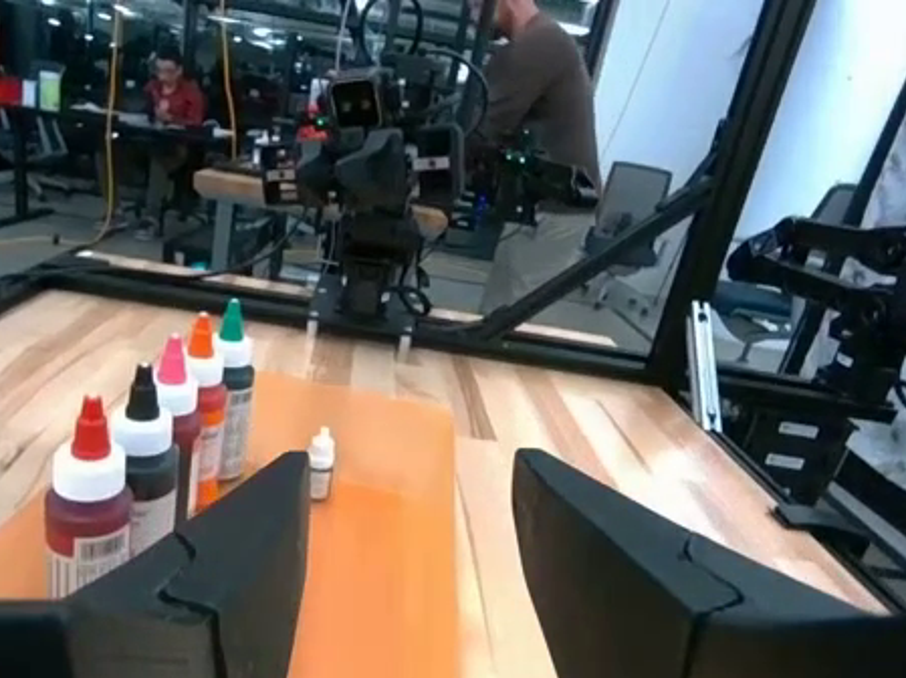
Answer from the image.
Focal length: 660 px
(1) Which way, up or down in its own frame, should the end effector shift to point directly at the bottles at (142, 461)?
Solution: down
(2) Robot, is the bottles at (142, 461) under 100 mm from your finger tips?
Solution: no
